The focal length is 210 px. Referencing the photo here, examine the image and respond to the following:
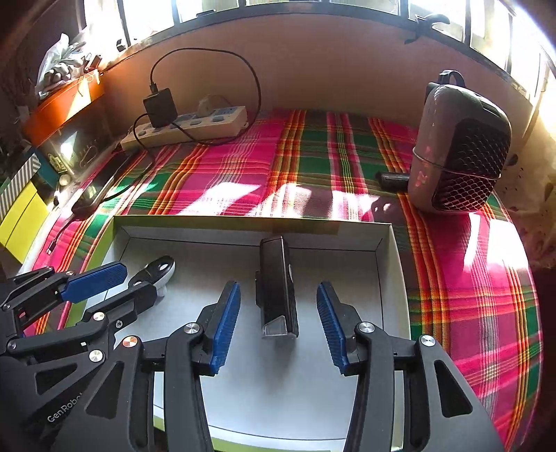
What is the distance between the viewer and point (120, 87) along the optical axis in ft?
1.033

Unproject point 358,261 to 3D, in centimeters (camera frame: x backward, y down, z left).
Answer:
(-15.5, 2.2, -6.3)

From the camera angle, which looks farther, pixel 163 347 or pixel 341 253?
pixel 341 253

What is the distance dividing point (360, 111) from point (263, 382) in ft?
1.392

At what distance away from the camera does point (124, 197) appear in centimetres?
23.6

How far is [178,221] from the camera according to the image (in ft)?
0.526

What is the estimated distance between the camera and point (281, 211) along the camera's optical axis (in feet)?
0.644

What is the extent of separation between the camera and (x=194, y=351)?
6.8 centimetres

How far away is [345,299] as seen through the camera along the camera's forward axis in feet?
0.459

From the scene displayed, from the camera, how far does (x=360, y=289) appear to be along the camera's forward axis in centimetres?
14.3

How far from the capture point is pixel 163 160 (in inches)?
11.11

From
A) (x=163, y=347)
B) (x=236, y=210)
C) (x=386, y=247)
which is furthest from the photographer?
(x=236, y=210)

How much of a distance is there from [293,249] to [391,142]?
9.75 inches

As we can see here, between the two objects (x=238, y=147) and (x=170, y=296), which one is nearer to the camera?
(x=170, y=296)

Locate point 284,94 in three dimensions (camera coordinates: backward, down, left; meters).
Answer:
(-0.335, -0.257, -0.015)

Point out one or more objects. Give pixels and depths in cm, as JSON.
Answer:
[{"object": "desk", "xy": [452, 278], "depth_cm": 13.9}, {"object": "shallow box", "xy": [389, 257], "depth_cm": 13.2}]

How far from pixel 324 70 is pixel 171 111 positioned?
0.281 meters

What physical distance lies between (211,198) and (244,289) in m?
0.108
